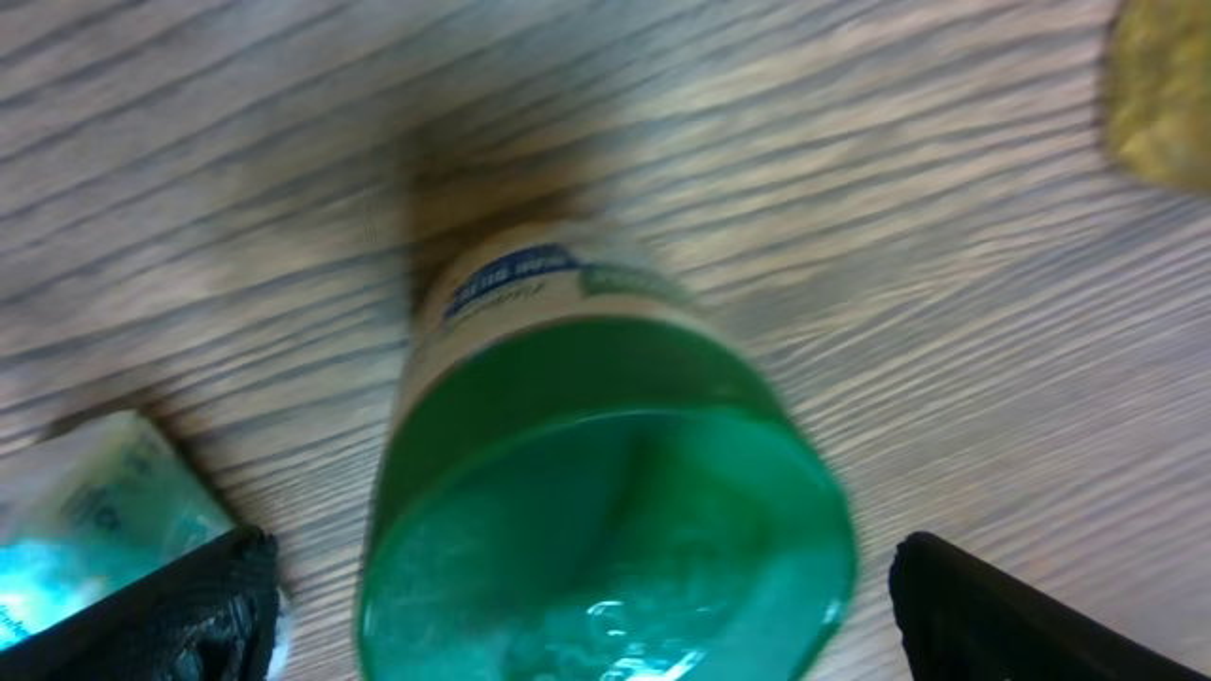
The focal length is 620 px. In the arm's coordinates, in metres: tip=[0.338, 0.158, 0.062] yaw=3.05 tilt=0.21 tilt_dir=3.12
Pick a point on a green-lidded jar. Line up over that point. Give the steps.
Green-lidded jar: pixel (606, 473)
Going straight down, the gripper lands at: (598, 563)
Error right in the picture ≈ -0.003 m
Error up in the picture ≈ 0.029 m
Picture right, in the arm's axes = (cos(yaw), sin(yaw)) = (cos(3.05), sin(3.05)) = (-0.996, 0.091)
Picture up, in the arm's axes = (-sin(yaw), cos(yaw)) = (-0.091, -0.996)
Move = error right × picture right + error up × picture up = -0.003 × (-0.996, 0.091) + 0.029 × (-0.091, -0.996) = (0.000, -0.029) m
Goal = tip + move = (0.338, 0.158) + (0.000, -0.029) = (0.338, 0.129) m
Distance to move = √(0.000² + (-0.029)²) = 0.029 m
Lined up before the move (within 0.02 m)? 0.029 ≥ 0.02, so no
